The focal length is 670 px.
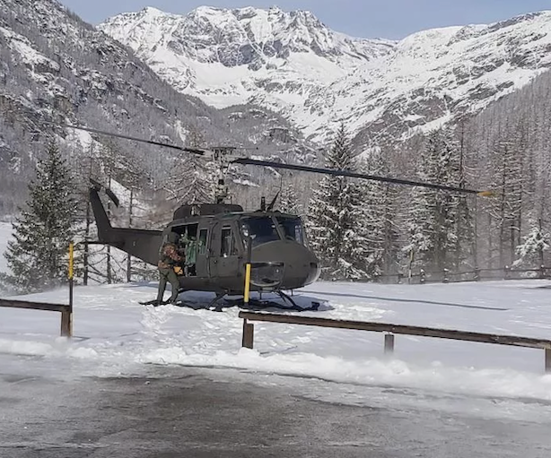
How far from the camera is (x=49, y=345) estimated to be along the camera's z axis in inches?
468

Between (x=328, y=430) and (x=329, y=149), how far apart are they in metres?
40.5

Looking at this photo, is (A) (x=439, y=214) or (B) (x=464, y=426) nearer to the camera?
(B) (x=464, y=426)

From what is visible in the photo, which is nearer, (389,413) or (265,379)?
(389,413)

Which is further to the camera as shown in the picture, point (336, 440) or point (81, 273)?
point (81, 273)

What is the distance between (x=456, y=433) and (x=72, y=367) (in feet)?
20.0

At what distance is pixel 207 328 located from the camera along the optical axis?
14.7 meters

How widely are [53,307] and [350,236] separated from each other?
1343 inches

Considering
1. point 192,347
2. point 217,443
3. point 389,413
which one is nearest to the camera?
point 217,443

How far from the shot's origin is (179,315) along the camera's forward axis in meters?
16.3

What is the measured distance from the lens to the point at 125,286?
2358 cm

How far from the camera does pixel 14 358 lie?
1116 cm

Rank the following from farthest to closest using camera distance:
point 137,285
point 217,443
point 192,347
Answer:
point 137,285
point 192,347
point 217,443

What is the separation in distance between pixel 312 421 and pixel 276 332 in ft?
22.3

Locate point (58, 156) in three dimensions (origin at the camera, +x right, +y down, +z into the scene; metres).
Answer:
(-13.65, -4.58, 42.03)

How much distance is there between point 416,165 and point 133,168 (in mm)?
31576

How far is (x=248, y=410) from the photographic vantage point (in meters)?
8.12

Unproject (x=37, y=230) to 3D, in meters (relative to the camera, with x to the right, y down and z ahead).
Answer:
(-14.48, 0.11, 40.56)

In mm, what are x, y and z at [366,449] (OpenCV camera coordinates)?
(913, 2214, 6691)

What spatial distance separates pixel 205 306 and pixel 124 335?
519 cm

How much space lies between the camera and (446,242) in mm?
53125

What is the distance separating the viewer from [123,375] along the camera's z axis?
10.1 m

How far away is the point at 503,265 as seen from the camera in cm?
6406
